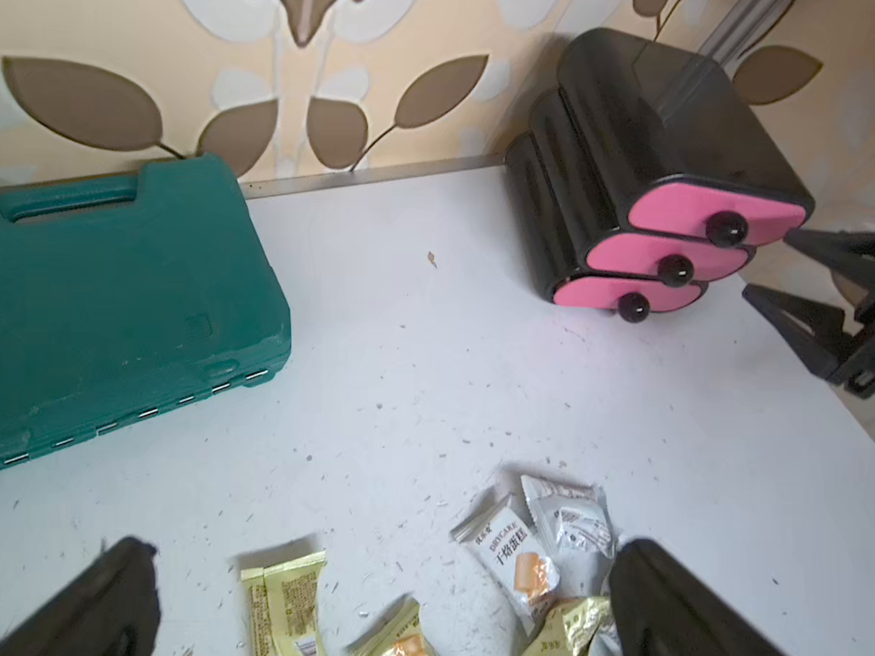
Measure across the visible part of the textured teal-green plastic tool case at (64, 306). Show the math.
True span ≈ 19.1 cm
Edge pixels: (49, 185), (81, 442)
Apparent span = √((81 − 49)² + (442 − 185)²) = 259 px
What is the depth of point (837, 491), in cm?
50.3
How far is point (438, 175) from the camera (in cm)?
57.6
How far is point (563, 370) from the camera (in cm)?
47.8
